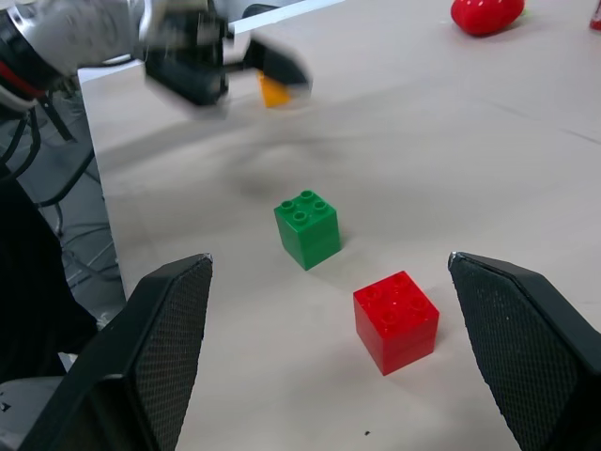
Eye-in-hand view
Check which of the surface at (275, 334) and the surface at (561, 133) is farther from the camera. -> The surface at (561, 133)
What's the distance from my viewpoint to the surface at (289, 227)? -> 22.9 cm
I'd like the distance from the camera to the surface at (456, 36). -> 51.1 cm
how far away is the surface at (505, 343) from the camera in this shot -> 7.6 cm
